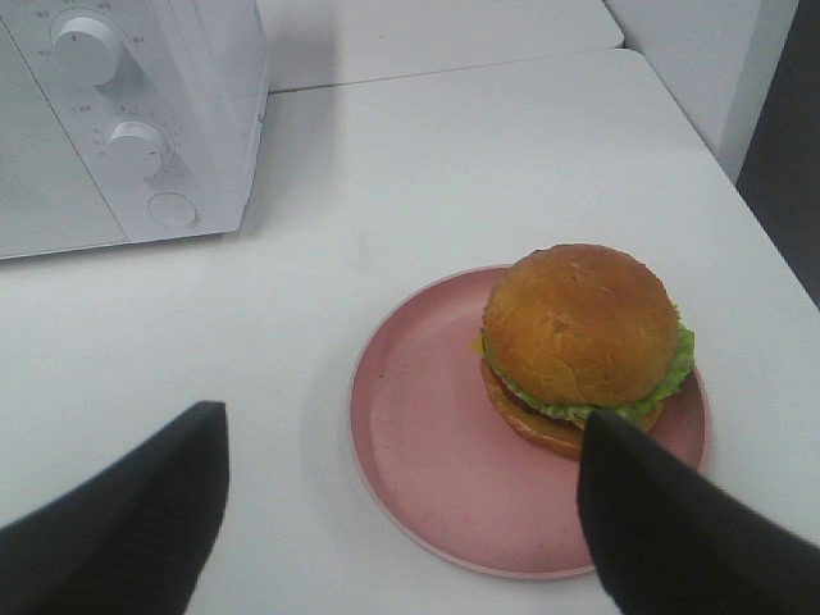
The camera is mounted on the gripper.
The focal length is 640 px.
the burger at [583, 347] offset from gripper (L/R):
Right: 9.0 centimeters.
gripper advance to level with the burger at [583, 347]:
18.5 centimeters.
